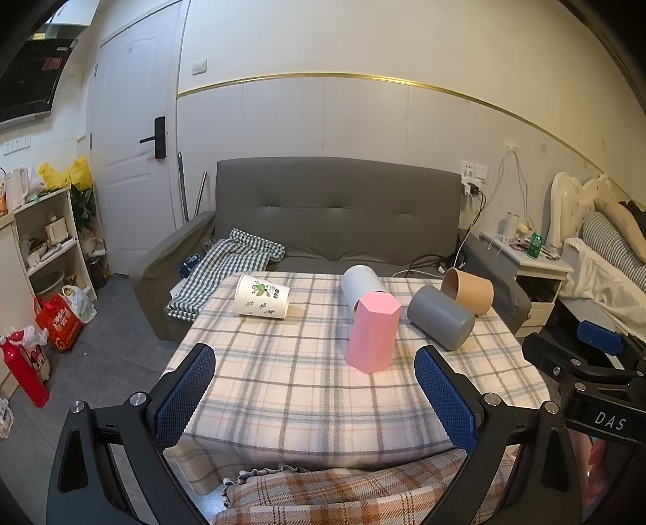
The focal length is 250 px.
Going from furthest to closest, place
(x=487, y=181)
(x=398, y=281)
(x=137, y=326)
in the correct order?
1. (x=137, y=326)
2. (x=487, y=181)
3. (x=398, y=281)

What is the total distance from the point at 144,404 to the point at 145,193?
163.3 centimetres

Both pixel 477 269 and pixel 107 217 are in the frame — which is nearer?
pixel 477 269

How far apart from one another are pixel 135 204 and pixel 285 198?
106.7 cm

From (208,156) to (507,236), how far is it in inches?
64.59

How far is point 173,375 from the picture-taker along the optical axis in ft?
0.254

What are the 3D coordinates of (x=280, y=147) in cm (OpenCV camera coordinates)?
(-16.2, -61.5, 106.2)

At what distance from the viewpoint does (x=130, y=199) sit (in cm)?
125.4

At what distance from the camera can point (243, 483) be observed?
0.644ft

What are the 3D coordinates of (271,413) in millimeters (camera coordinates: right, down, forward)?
(-50, 157, 253)

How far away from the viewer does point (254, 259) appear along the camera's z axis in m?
0.941

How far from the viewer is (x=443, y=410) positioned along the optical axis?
0.075 meters

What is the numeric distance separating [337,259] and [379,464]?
0.954 m

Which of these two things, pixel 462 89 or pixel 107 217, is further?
pixel 107 217

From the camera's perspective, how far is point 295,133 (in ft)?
3.358

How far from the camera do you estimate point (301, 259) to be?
1109 mm

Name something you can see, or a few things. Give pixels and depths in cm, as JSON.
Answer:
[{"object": "sofa", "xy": [335, 213], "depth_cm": 105.9}]

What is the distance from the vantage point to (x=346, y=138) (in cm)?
101.5
